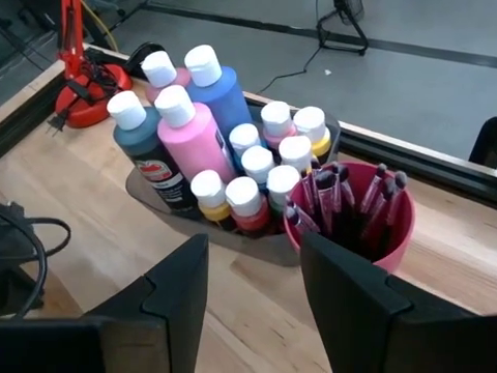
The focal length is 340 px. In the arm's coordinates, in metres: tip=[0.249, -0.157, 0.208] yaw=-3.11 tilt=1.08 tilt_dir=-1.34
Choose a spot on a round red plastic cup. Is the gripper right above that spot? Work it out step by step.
Round red plastic cup: pixel (377, 233)
Where the gripper would land: (335, 371)
Gap right in the image ≈ 0.051 m
Gap up in the image ≈ 0.068 m
Image right, in the arm's axes = (cos(yaw), sin(yaw)) = (cos(-3.11), sin(-3.11)) = (-1.000, -0.032)
Image up, in the arm's axes = (-sin(yaw), cos(yaw)) = (0.032, -1.000)
Move = gap right * image right + gap up * image up = 0.051 * (-1.000, -0.032) + 0.068 * (0.032, -1.000) = (-0.049, -0.070) m
Target = tip + move = (0.249, -0.157) + (-0.049, -0.070) = (0.200, -0.227) m
Distance to move = sqrt((-0.049)^2 + (-0.070)^2) = 0.085 m
Lined up (within 0.02 m)? 0.085 >= 0.02, so no
